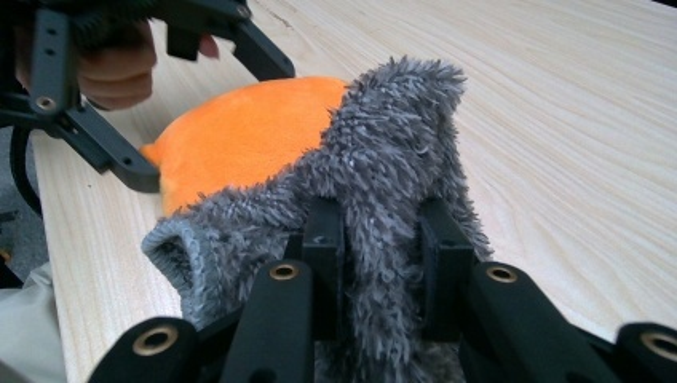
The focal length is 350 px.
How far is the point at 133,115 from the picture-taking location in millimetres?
298

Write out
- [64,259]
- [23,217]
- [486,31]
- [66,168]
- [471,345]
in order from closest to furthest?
[471,345] < [64,259] < [66,168] < [486,31] < [23,217]

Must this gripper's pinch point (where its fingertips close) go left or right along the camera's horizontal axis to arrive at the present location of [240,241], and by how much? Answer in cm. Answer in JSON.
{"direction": "left", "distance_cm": 3.5}

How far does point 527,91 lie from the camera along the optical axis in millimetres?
290

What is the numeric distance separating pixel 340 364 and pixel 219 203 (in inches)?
2.08

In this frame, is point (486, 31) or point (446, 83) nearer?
point (446, 83)

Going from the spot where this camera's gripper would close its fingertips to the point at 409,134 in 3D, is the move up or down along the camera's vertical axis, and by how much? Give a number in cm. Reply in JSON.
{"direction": "up", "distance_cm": 2.1}

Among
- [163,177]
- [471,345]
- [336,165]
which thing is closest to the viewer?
[471,345]

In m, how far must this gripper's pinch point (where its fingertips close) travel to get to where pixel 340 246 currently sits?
0.039

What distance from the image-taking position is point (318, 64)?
0.333 metres

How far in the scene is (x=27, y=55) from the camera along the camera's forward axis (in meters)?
0.156

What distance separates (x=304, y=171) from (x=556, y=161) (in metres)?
0.216

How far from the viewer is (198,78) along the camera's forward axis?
0.328m

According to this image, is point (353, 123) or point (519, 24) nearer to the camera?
point (353, 123)

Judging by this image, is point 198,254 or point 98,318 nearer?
point 198,254

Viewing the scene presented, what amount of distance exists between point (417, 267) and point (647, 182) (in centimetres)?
23.3

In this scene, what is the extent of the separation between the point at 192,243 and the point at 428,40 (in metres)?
0.334

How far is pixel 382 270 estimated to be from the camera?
78 mm

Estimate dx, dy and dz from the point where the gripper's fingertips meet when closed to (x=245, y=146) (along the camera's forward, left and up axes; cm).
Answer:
(1.2, 4.2, 2.3)

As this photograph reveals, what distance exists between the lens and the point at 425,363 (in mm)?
77

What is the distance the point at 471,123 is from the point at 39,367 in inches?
14.95

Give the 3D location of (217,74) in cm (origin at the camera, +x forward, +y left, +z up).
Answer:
(33.1, 11.5, 11.2)

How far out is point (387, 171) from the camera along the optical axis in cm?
8.5

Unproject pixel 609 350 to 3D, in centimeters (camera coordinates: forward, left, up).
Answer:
(5.7, -4.5, -2.6)

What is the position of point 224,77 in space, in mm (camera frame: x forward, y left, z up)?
(328, 108, 108)

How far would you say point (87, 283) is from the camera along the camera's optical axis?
201mm

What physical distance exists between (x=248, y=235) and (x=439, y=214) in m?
0.050
